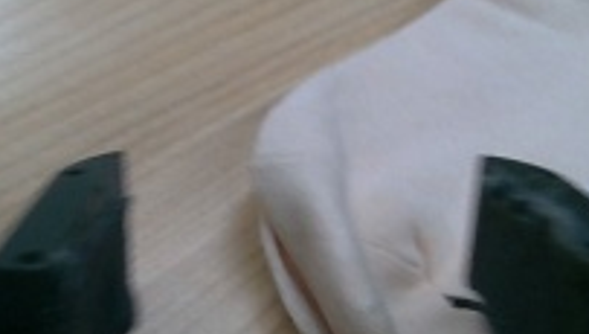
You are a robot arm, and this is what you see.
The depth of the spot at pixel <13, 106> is 13.6 cm.
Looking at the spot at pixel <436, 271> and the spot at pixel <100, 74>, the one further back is the spot at pixel <100, 74>.
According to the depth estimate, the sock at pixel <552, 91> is 15.6 cm from the camera.
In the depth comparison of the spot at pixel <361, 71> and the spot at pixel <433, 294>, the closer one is the spot at pixel <433, 294>.
